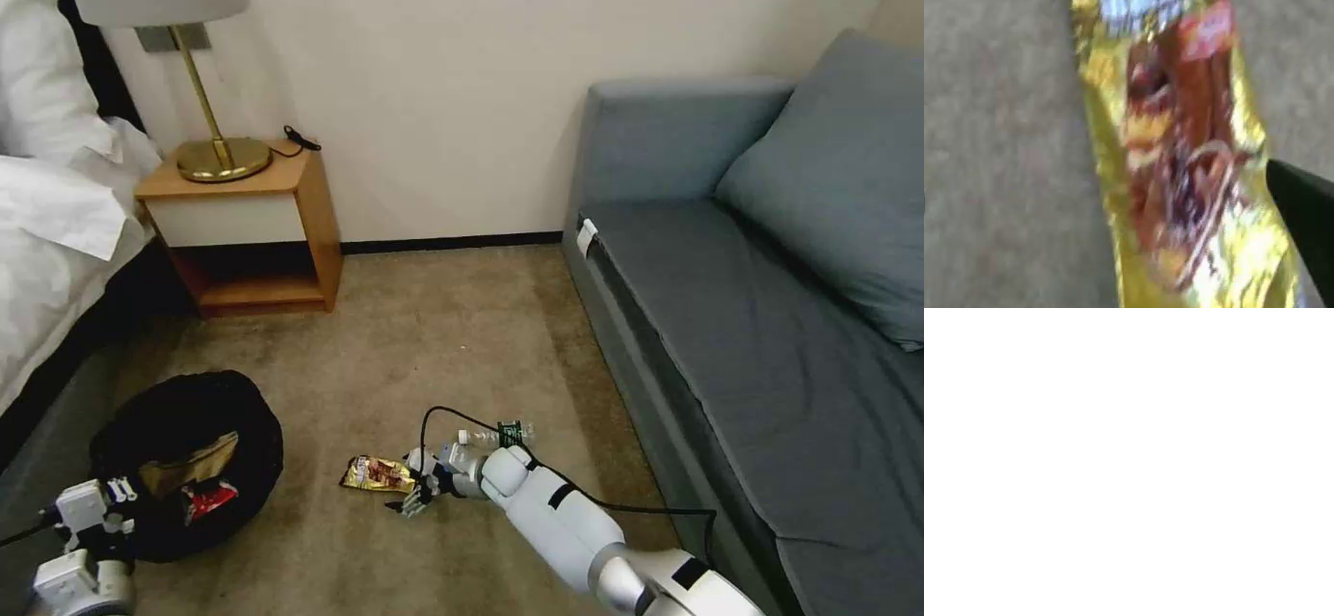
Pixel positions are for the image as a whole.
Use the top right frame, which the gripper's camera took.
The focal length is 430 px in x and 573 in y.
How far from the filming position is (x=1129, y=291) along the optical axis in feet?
0.51

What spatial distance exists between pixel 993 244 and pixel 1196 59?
105 mm

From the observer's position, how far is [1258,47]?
8.94 inches

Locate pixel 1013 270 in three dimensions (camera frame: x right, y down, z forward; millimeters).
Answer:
(-45, 33, 162)

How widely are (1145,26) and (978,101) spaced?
8.1 cm

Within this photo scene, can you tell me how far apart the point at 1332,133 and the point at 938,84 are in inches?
7.14

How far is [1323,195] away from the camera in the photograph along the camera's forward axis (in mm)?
110

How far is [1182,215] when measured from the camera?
0.553 ft

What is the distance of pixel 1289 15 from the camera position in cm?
23.9

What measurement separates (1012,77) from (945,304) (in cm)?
8.4

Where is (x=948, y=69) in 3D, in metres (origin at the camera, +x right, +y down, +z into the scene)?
(-0.086, -0.030, 0.195)

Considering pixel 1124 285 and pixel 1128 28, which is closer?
pixel 1124 285

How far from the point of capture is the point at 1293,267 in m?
0.17

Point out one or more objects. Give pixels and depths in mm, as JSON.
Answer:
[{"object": "flat gold-and-brown foil snack wrapper", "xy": [1185, 176], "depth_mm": 175}]

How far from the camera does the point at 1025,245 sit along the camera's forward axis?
6.57 inches

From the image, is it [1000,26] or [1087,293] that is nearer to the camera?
[1087,293]

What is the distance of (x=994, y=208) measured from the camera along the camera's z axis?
0.17m
